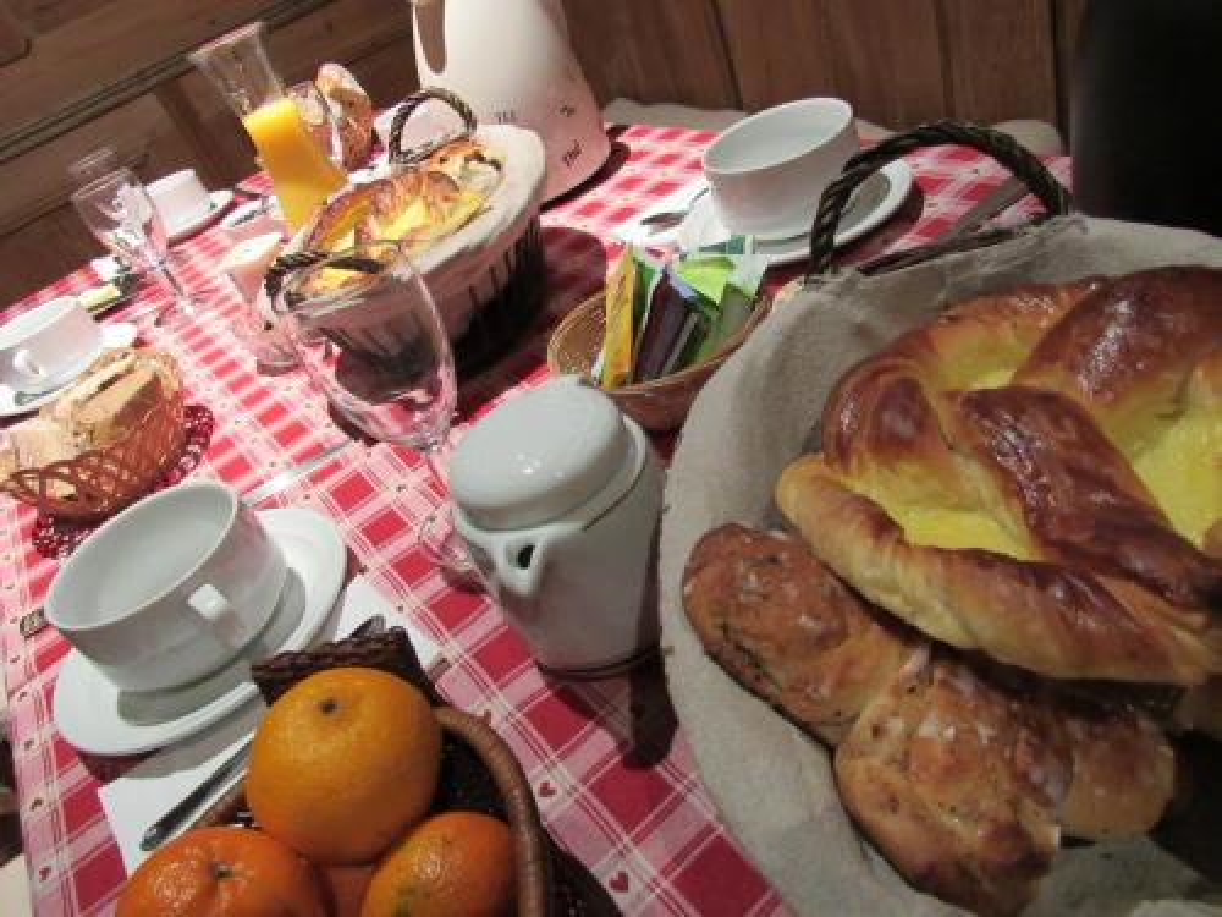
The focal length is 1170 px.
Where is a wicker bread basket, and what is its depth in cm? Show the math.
Location: (477, 250)
Endpoints: (460, 99), (472, 372)
Apparent size = √((472 − 460)² + (372 − 99)²) = 273 px
Actual size ≈ 17.3 cm
Distance from the camera = focal length × actual size ÷ apparent size = 1170 × 17.3 ÷ 273 = 74.1 cm
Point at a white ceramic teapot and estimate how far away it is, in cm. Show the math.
Location: (565, 524)
Endpoints: (531, 392), (602, 673)
Apparent size = √((602 − 531)² + (673 − 392)²) = 290 px
Actual size ≈ 11.6 cm
Distance from the camera = focal length × actual size ÷ apparent size = 1170 × 11.6 ÷ 290 = 46.8 cm
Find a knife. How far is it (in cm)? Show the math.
Location: (223, 771)
Endpoints: (142, 849), (384, 617)
Apparent size = √((384 − 142)² + (849 − 617)²) = 335 px
Actual size ≈ 14.6 cm
Distance from the camera = focal length × actual size ÷ apparent size = 1170 × 14.6 ÷ 335 = 51.0 cm
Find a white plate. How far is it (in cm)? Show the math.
Location: (223, 688)
Endpoints: (79, 749), (345, 553)
Apparent size = √((345 − 79)² + (749 − 553)²) = 330 px
Actual size ≈ 16.1 cm
Distance from the camera = focal length × actual size ÷ apparent size = 1170 × 16.1 ÷ 330 = 57.1 cm
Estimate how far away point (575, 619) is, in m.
0.482
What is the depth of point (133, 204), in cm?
99.5
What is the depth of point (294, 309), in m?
0.577
